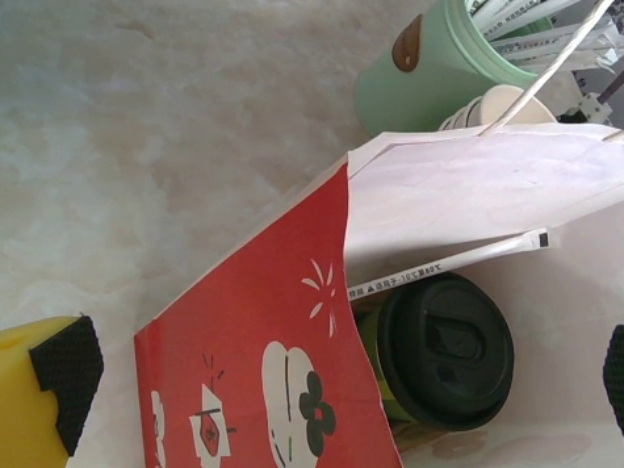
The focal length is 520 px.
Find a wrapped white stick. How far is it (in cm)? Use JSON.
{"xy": [463, 257], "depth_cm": 30.4}
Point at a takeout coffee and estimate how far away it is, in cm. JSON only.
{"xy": [443, 351], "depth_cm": 28.0}
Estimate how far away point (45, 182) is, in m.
0.331
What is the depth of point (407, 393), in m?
0.274
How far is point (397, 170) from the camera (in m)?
0.172
